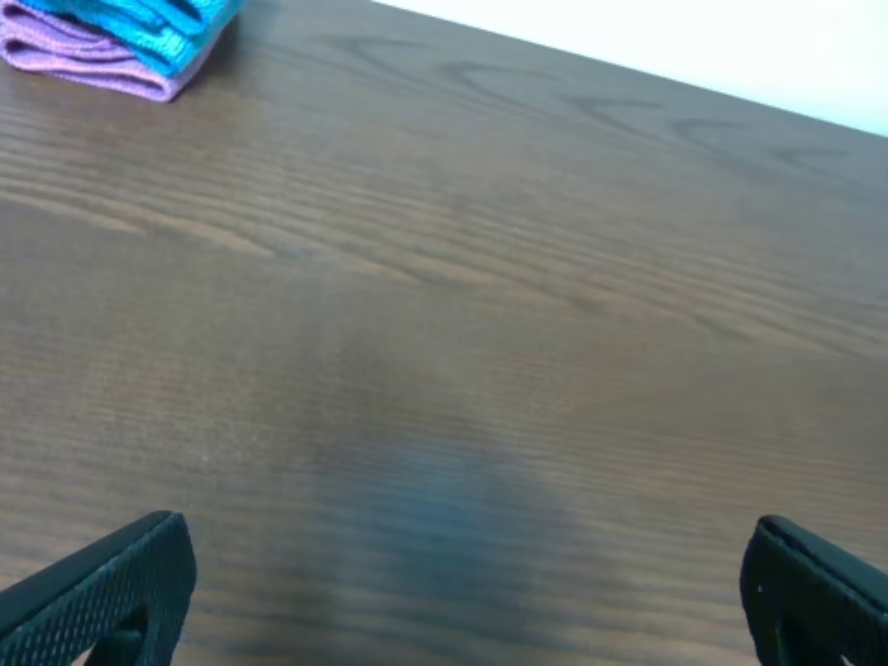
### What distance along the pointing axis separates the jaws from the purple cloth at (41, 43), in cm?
30.7 centimeters.

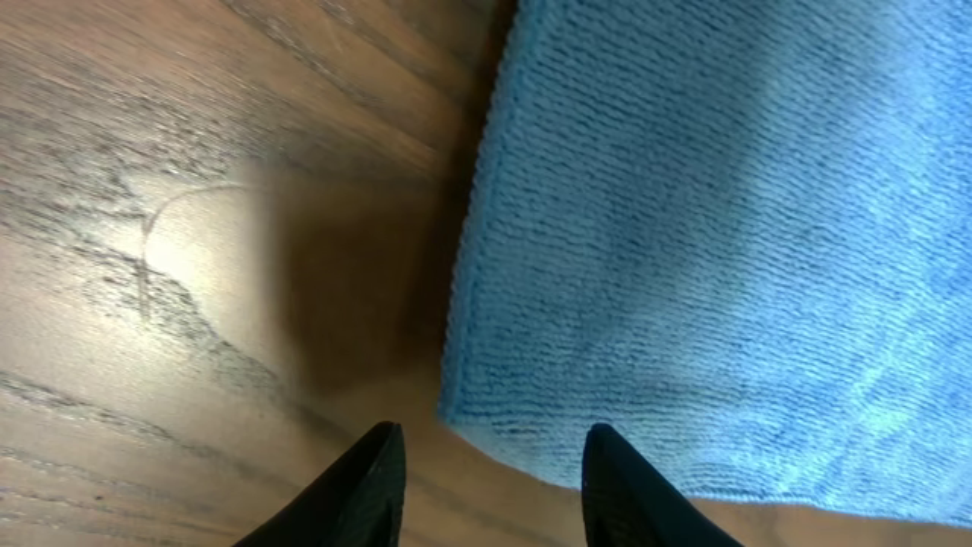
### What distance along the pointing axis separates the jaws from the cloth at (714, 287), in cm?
3.9 centimeters.

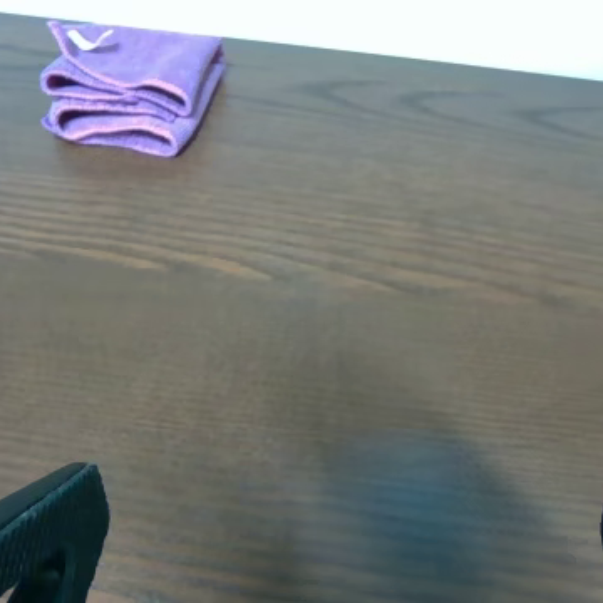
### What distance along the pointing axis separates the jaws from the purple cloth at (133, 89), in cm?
33.4 centimeters.

